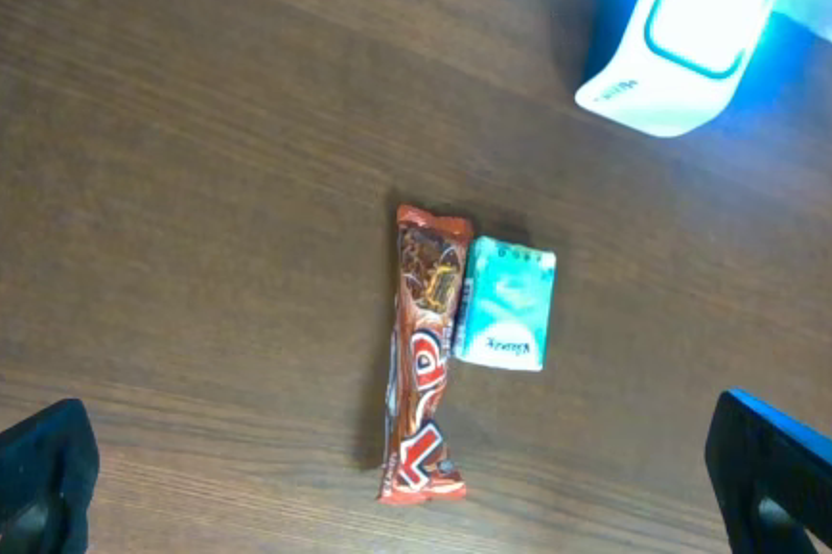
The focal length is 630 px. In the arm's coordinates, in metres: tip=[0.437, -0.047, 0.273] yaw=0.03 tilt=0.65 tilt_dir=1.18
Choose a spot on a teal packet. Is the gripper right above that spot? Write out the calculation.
Teal packet: pixel (508, 278)
Where the gripper would land: (263, 326)
Gap right in the image: about 0.142 m
Gap up in the image: about 0.029 m
Image right, in the arm's axes = (cos(yaw), sin(yaw)) = (cos(0.03), sin(0.03)) = (1.000, 0.030)
Image up, in the arm's axes = (-sin(yaw), cos(yaw)) = (-0.030, 1.000)
Move = gap right * image right + gap up * image up = 0.142 * (1.000, 0.030) + 0.029 * (-0.030, 1.000) = (0.141, 0.033) m
New position = tip + move = (0.437, -0.047) + (0.141, 0.033) = (0.578, -0.014) m
Length of the move = sqrt(0.141^2 + 0.033^2) = 0.145 m
Lined up (within 0.02 m)? 0.145 >= 0.02, so no
